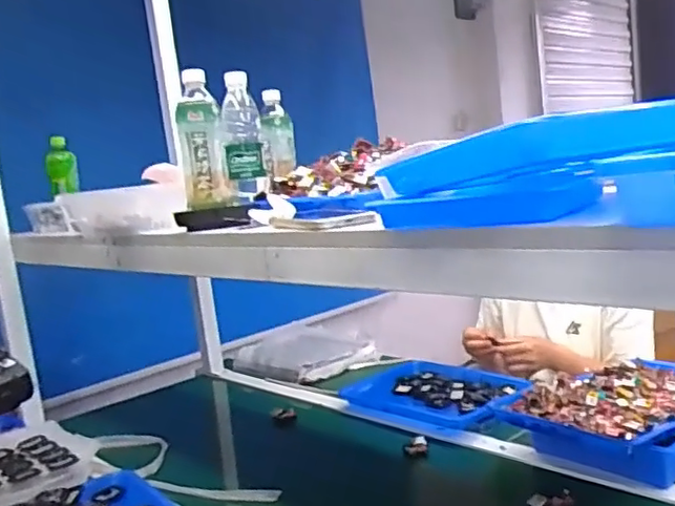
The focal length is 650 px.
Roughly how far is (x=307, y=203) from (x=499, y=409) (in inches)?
16.21

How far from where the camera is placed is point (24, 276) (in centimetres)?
133.9

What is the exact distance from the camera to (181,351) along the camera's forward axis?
2379mm

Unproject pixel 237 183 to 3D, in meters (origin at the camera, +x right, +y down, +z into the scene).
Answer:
(-0.144, -0.101, 0.950)

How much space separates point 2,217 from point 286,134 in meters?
0.606

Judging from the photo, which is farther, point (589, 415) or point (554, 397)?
point (554, 397)

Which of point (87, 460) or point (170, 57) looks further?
point (170, 57)

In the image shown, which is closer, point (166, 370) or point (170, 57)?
point (170, 57)

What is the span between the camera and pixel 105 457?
1.139 meters

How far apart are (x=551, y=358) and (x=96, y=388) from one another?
129.0cm

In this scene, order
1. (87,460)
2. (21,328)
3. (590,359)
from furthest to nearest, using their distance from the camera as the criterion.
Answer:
(21,328)
(590,359)
(87,460)

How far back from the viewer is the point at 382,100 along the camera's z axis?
2.523 meters

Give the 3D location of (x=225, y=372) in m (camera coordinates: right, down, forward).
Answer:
(-0.270, 0.288, 1.591)

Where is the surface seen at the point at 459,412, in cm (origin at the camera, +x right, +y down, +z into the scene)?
(21.2, 27.6, 111.6)

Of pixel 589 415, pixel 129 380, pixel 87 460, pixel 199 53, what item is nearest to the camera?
pixel 589 415

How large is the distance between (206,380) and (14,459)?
0.538 metres

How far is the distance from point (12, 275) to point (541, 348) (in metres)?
1.033

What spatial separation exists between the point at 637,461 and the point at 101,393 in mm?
1523

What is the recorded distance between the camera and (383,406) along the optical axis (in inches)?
46.97

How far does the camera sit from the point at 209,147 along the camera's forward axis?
0.897 m

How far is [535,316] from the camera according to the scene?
4.501 ft

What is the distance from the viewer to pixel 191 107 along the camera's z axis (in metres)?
0.881

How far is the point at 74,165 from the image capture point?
57.64 inches
